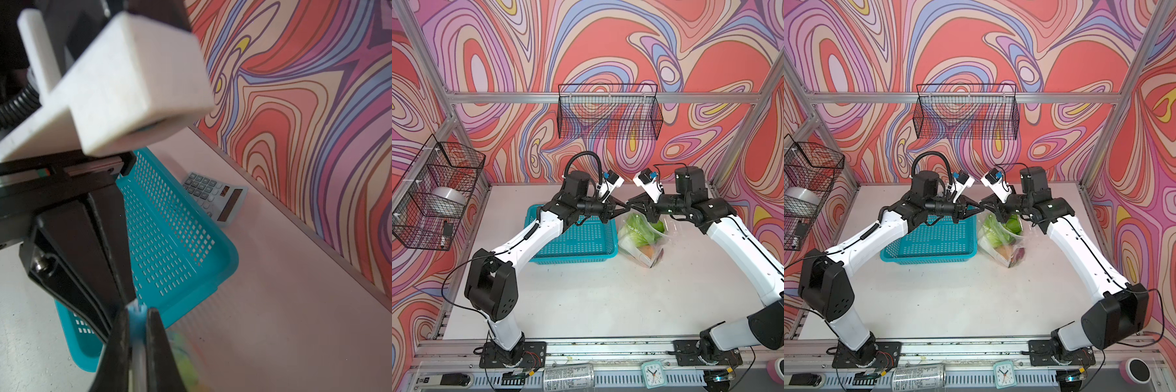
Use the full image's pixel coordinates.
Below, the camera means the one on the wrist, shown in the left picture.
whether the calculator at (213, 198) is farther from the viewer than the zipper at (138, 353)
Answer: yes
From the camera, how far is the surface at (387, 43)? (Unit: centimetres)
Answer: approx. 38.2cm
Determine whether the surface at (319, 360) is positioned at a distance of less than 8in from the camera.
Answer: no
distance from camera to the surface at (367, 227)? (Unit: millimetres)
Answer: approx. 488mm
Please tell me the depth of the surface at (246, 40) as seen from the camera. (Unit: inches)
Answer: approx. 20.4in
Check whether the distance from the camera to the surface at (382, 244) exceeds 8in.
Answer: yes
